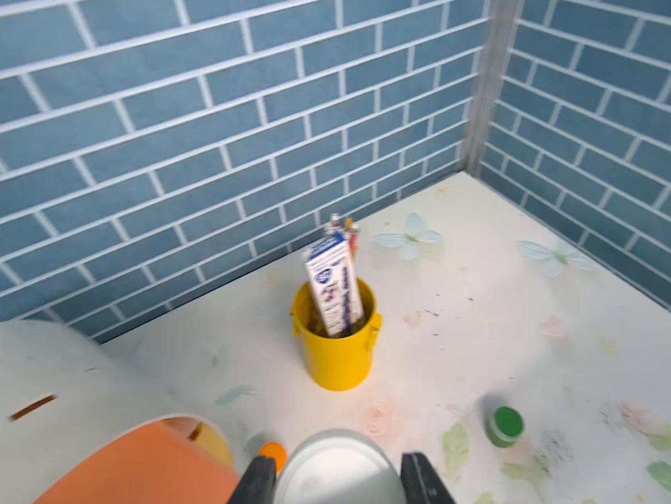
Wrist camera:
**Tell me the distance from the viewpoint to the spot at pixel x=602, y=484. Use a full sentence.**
The spot at pixel x=602, y=484 lies at roughly 37.9 cm from the camera.

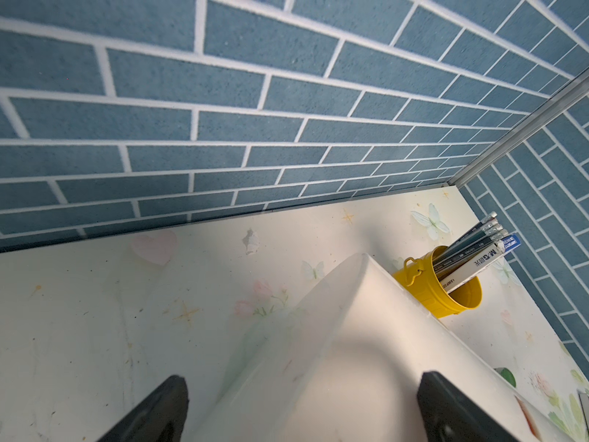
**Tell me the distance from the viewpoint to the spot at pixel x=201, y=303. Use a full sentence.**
The spot at pixel x=201, y=303 lies at roughly 31.4 cm from the camera.

